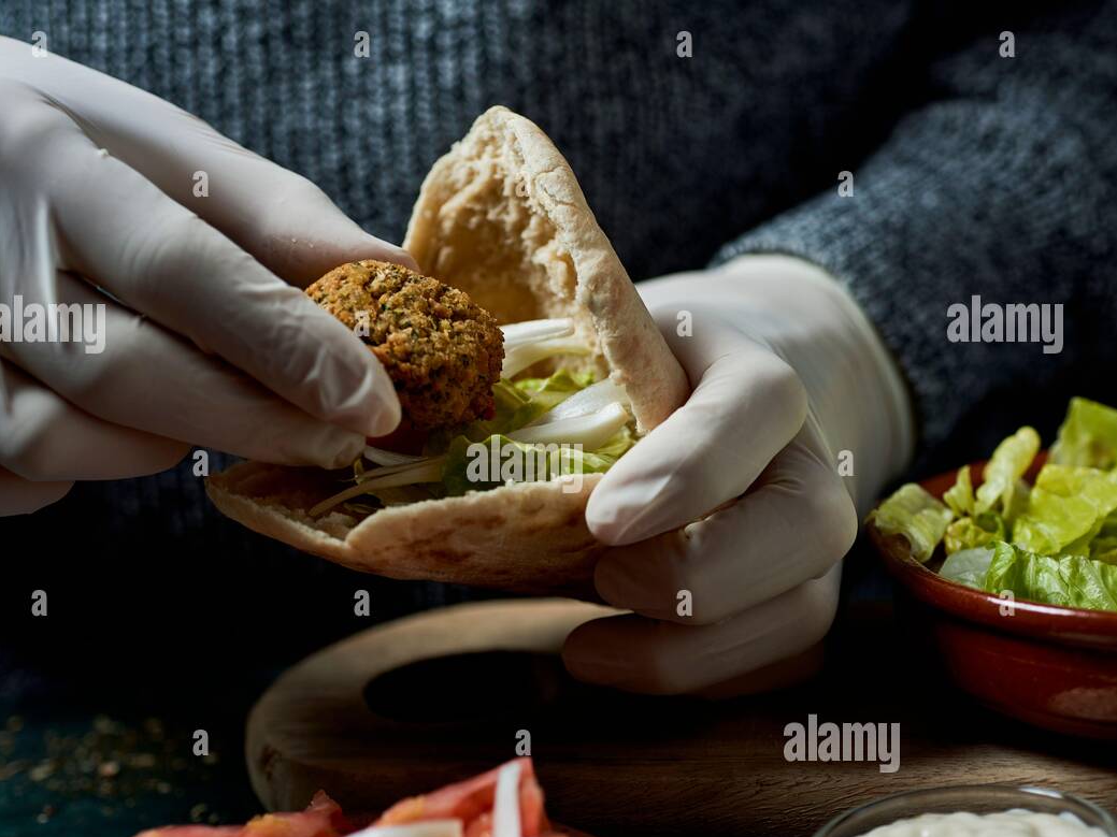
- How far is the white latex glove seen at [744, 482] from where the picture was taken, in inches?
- around 17.1 in
